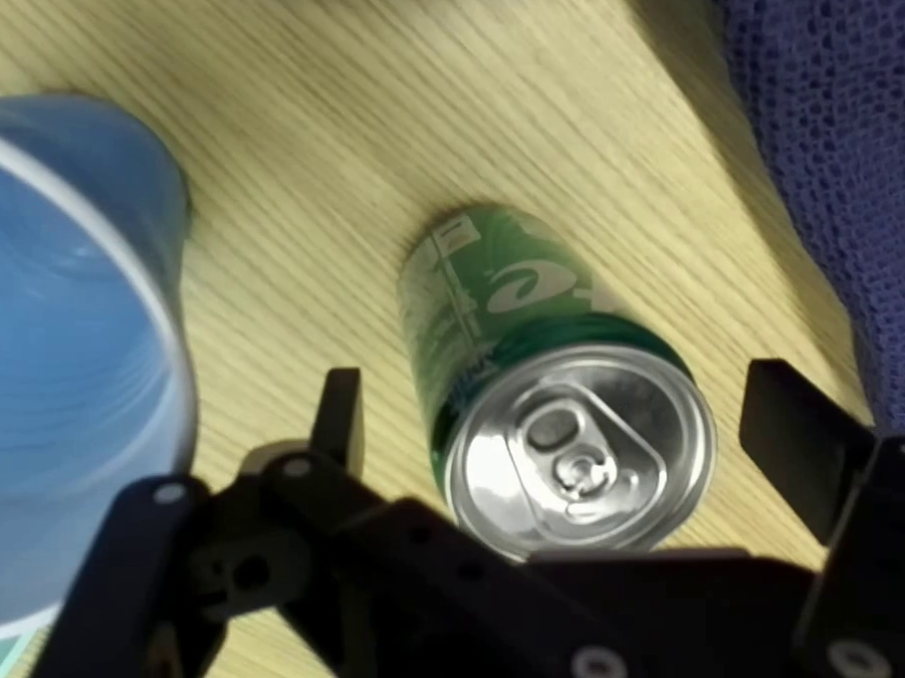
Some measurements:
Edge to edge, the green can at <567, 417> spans 0.05 meters.
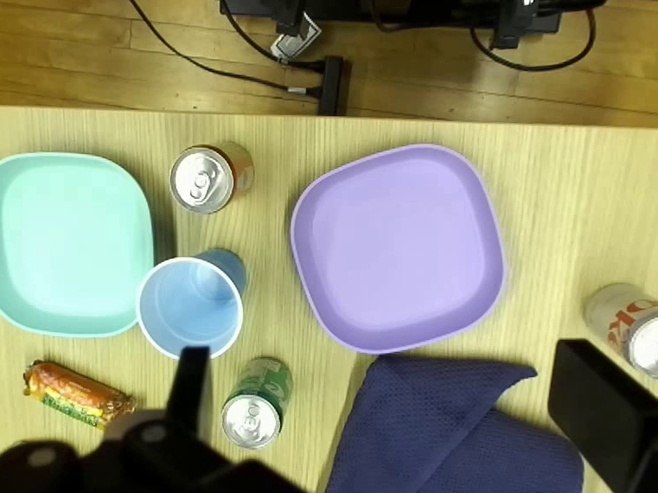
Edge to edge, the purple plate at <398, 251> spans 0.18 meters.
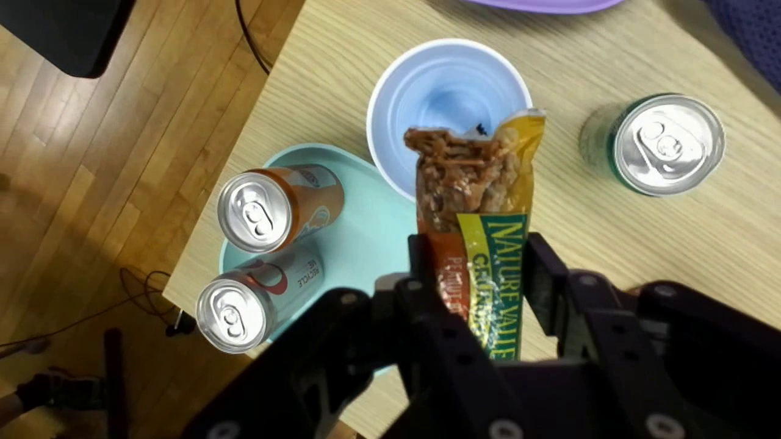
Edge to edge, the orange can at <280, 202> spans 0.05 meters.
